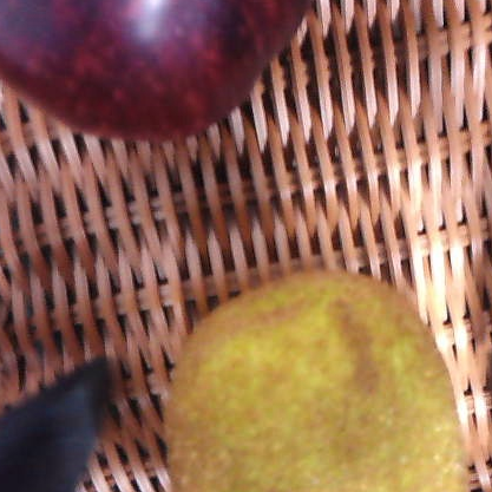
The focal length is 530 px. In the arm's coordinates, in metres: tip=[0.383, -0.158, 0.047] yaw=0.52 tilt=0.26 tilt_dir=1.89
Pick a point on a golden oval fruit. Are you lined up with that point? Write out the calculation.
Golden oval fruit: at (316, 410)
Spot straight below the gripper: (304, 367)
Error right in the picture ≈ 0.000 m
Error up in the picture ≈ 0.006 m, after correcting for the viewing angle (in raw pixels, the point is below the landing spot)
Picture right, in the arm's axes = (cos(yaw), sin(yaw)) = (cos(0.52), sin(0.52)) = (0.868, 0.497)
Picture up, in the arm's axes = (-sin(yaw), cos(yaw)) = (-0.497, 0.868)
Move = error right · picture right + error up · picture up = 0.000 · (0.868, 0.497) + 0.006 · (-0.497, 0.868) = (-0.003, 0.005) m
Target = tip + move = (0.383, -0.158) + (-0.003, 0.005) = (0.380, -0.153) m
Length of the move = √((-0.003)² + 0.005²) = 0.006 m
Lined up (within 0.02 m)? 0.006 < 0.02, so yes
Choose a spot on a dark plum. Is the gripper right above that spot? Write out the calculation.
Dark plum: at (116, 26)
Spot straight below the gripper: (304, 367)
Error right in the picture ≈ -0.027 m
Error up in the picture ≈ 0.064 m
Picture right, in the arm's axes = (cos(yaw), sin(yaw)) = (cos(0.52), sin(0.52)) = (0.868, 0.497)
Picture up, in the arm's axes = (-sin(yaw), cos(yaw)) = (-0.497, 0.868)
Move = error right · picture right + error up · picture up = -0.027 · (0.868, 0.497) + 0.064 · (-0.497, 0.868) = (-0.055, 0.042) m
Target = tip + move = (0.383, -0.158) + (-0.055, 0.042) = (0.328, -0.116) m
Length of the move = √((-0.055)² + 0.042²) = 0.069 m
Lined up (within 0.02 m)? 0.069 ≥ 0.02, so no
